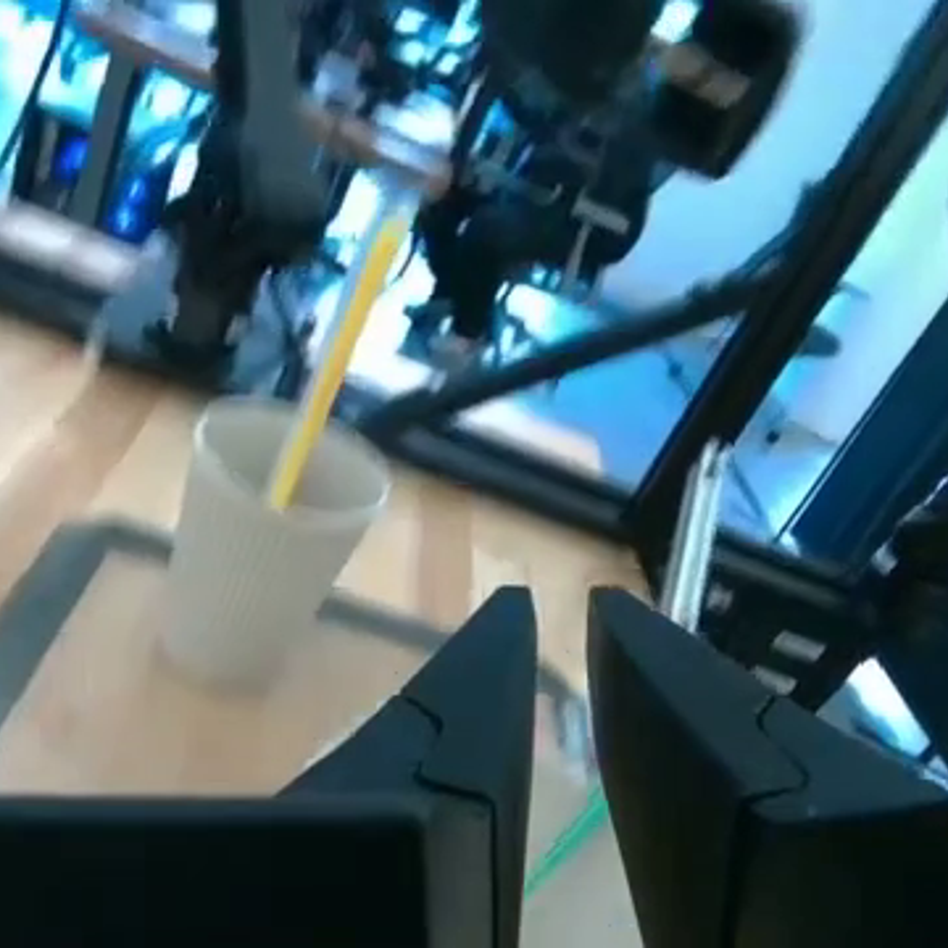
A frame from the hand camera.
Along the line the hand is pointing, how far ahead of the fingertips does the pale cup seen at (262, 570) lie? 0.22 meters
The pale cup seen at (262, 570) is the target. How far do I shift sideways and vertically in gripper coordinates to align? 0.10 meters to the left and 0.10 meters down
